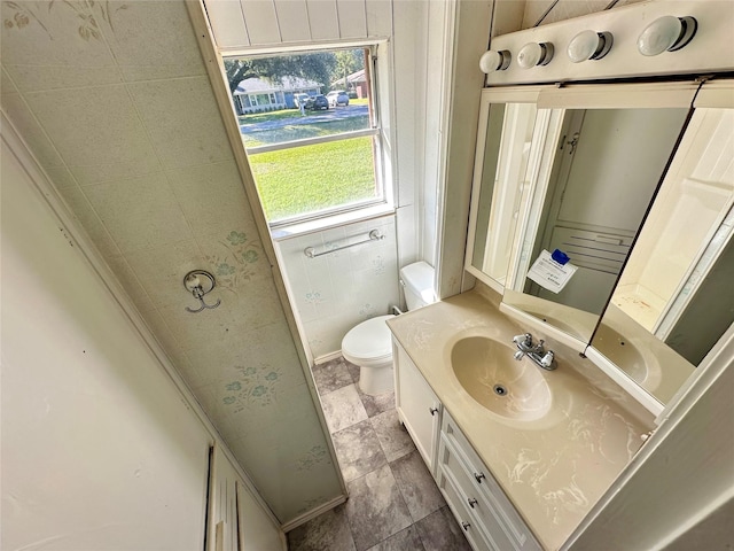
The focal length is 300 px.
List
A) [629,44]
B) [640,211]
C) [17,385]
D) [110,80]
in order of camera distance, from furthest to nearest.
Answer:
[640,211], [629,44], [110,80], [17,385]

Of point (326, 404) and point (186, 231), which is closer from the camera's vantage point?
point (186, 231)

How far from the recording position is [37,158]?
1.72 ft

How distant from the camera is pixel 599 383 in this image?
0.99 m

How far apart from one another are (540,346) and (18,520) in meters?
1.27

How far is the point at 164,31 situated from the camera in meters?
0.51

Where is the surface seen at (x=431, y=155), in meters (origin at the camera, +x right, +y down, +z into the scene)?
(0.36, -0.67, 1.70)

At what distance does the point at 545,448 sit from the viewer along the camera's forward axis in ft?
2.81

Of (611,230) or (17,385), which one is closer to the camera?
(17,385)

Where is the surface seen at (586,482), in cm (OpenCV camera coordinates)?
(57, 54, 79)

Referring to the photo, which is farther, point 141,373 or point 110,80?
point 141,373

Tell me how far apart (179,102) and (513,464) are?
116 centimetres

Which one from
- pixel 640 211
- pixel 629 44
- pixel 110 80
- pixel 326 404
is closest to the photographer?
pixel 110 80

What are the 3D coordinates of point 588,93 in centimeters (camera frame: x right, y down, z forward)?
(53, -44, 73)

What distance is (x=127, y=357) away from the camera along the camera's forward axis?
0.63m

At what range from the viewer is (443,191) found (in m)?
1.16

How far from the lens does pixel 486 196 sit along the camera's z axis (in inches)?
45.4

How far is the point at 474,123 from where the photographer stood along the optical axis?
1050mm

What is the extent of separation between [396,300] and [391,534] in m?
1.33

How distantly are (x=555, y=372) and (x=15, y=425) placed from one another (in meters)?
1.29

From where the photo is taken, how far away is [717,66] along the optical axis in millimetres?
531

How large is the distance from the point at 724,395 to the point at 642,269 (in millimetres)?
658

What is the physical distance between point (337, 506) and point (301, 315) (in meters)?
1.06
